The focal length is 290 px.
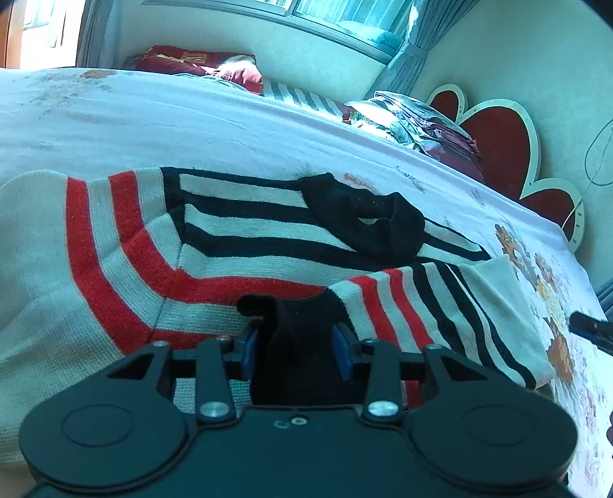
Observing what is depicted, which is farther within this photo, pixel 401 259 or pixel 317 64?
pixel 317 64

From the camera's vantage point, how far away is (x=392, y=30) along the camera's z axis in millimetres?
1463

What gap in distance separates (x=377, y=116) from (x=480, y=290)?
1.151 m

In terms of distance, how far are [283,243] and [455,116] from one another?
6.238ft

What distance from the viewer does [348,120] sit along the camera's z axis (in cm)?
136.6

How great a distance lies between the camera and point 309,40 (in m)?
1.384

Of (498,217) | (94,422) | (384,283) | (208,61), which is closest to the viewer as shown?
(94,422)

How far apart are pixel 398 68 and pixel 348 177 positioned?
175.9cm

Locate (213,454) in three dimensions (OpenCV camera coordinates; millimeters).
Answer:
(-17, 39, 46)

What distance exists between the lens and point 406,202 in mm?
328

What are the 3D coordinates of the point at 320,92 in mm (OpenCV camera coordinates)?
(134, -1108, 1651)

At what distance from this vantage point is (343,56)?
4.897ft

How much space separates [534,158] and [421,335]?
57.88 inches

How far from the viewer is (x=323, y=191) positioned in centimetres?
27.2

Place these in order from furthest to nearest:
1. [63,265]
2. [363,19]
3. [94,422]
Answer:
[363,19] > [63,265] > [94,422]

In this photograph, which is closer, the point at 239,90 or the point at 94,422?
the point at 94,422

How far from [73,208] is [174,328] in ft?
0.372

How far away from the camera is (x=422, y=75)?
61.24 inches

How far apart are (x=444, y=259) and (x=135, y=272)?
11.94 inches

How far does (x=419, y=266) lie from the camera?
25.2cm

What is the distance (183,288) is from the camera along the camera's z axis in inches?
6.14

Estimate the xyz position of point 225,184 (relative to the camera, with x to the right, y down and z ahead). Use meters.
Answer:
(-0.063, -0.064, 0.231)

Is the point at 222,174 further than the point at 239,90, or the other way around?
the point at 239,90
